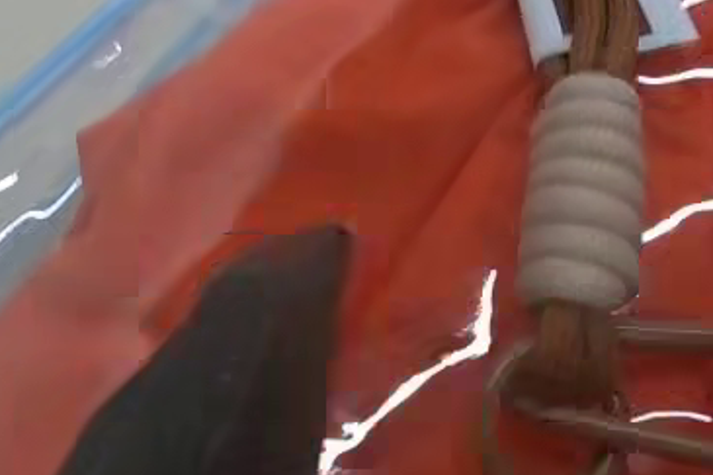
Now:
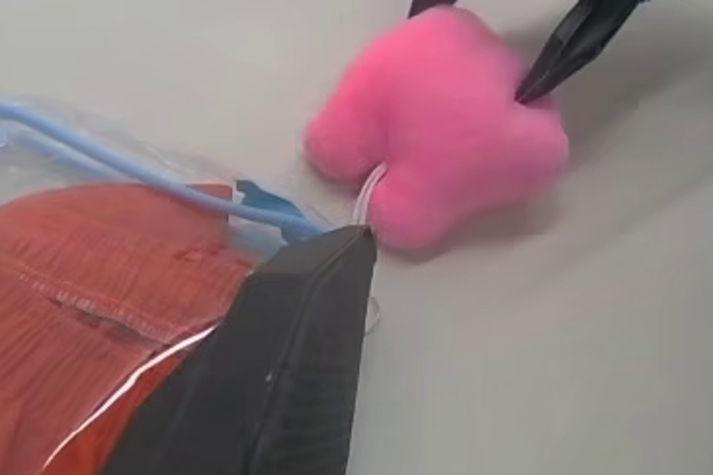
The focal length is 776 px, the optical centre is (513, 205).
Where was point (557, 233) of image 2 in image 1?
out of view
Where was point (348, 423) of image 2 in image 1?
on the gripper
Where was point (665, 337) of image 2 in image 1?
out of view
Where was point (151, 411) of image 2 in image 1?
on the gripper
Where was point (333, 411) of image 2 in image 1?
on the gripper
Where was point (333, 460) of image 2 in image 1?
on the gripper
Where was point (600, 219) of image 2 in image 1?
out of view
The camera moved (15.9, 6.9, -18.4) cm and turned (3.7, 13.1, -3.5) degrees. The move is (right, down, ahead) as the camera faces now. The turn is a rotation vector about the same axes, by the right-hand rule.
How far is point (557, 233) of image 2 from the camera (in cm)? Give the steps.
In image 1: out of view, so can't triangulate
Depth ≈ 31.2 cm
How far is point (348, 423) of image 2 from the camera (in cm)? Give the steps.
In image 1: it moves with the camera, so can't triangulate
Depth ≈ 8.7 cm
